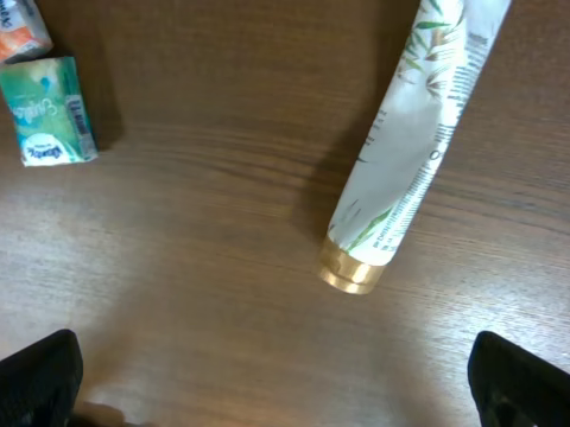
How far is the spot at (273, 350) from where the picture was taken?
1. 576 millimeters
2. 352 millimeters
Answer: 2.
Measured from the camera, is the spot at (448, 406) farther than the spot at (494, 198)?
1. Yes
2. No
Answer: 1.
Who's closer to the camera, the spot at (422, 82) or the spot at (40, 250)?
1. the spot at (40, 250)
2. the spot at (422, 82)
Answer: 2.
